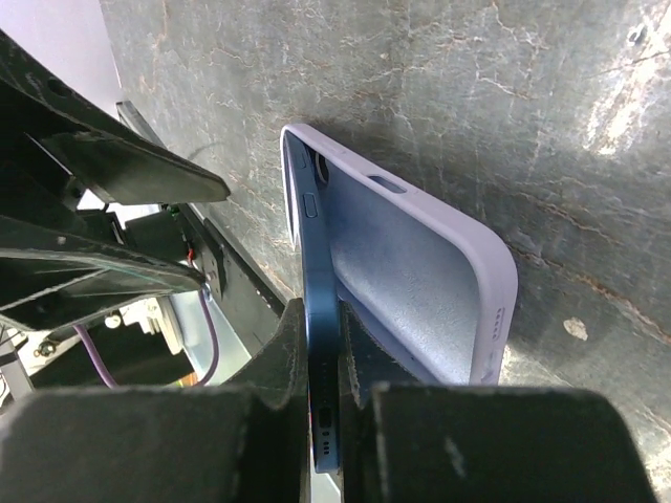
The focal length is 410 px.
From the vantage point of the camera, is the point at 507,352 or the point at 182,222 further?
the point at 182,222

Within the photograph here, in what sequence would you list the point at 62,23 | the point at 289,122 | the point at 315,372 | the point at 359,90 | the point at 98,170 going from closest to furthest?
the point at 315,372 → the point at 359,90 → the point at 98,170 → the point at 289,122 → the point at 62,23

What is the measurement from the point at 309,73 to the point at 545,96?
116mm

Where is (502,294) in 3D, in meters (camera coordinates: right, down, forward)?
(0.045, 0.011, 0.108)

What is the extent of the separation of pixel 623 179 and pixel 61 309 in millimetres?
218

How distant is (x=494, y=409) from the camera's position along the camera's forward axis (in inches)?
1.32

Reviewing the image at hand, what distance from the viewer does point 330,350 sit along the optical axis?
9.4cm

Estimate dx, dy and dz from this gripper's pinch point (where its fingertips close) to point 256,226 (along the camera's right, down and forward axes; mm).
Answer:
(-58, -40, 168)

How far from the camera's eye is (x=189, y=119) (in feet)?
1.209

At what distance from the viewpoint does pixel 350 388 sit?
74mm

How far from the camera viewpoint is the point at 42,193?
18.6cm

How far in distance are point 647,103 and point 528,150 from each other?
1.18 inches

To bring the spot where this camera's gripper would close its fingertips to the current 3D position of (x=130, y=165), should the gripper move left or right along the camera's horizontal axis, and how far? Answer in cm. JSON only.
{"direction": "left", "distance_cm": 9.2}

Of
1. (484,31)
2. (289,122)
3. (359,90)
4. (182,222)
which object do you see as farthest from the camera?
(182,222)

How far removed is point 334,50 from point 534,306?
0.416ft

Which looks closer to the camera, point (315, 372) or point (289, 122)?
point (315, 372)

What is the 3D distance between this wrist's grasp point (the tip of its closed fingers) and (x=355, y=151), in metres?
0.074

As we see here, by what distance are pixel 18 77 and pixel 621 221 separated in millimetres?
215

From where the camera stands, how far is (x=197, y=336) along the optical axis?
2.421 feet

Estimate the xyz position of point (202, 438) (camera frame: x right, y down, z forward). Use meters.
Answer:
(-0.010, 0.015, 0.032)

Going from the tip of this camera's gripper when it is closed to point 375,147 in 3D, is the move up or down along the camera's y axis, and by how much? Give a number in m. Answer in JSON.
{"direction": "up", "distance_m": 0.065}

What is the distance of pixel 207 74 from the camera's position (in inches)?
11.69

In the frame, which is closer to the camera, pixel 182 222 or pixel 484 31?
pixel 484 31

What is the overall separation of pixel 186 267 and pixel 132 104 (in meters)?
0.499

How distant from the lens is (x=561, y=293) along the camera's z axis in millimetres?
123

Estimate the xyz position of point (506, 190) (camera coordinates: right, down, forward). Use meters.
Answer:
(0.054, -0.019, 0.126)

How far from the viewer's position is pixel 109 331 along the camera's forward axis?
1404mm
